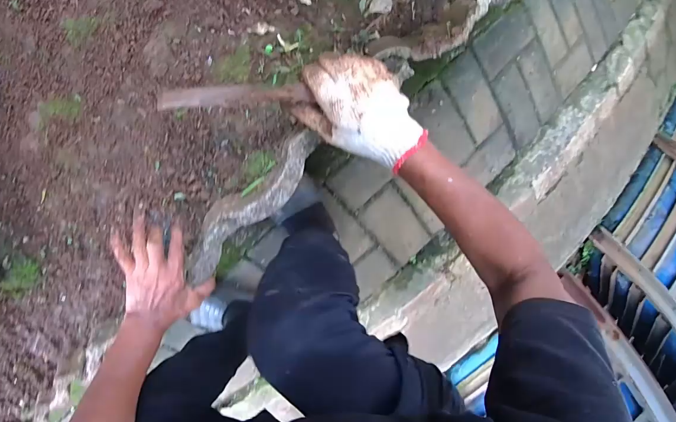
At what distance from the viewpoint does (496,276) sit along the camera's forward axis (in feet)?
1.110

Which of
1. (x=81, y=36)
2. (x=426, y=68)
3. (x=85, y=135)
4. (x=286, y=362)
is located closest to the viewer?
(x=286, y=362)

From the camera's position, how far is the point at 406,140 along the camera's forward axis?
403mm

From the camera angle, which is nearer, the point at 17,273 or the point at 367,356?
the point at 367,356

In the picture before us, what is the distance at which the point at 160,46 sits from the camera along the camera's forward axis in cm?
36.0

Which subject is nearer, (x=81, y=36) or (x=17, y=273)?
(x=81, y=36)

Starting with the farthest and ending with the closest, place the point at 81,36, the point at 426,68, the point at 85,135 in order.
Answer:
the point at 426,68, the point at 85,135, the point at 81,36

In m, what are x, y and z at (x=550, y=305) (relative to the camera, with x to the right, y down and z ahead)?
(0.175, 0.066, 0.248)

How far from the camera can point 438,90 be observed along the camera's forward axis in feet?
2.280

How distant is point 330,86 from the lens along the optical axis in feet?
1.177

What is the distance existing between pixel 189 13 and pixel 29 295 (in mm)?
524

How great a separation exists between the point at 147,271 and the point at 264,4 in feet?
1.211

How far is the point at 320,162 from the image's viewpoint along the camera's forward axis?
68.7 centimetres

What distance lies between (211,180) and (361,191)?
350 millimetres

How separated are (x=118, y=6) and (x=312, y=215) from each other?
48.8cm

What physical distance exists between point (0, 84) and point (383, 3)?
0.520m

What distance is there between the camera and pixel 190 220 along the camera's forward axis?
0.484 meters

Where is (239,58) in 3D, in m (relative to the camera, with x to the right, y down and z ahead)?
(-0.111, -0.190, 0.407)

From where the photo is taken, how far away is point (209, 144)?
452 mm

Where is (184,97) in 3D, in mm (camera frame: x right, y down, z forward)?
(-158, -127, 354)

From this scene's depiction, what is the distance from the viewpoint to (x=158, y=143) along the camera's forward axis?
428 mm

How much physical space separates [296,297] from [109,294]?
1.241 ft

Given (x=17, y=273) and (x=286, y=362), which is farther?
(x=17, y=273)
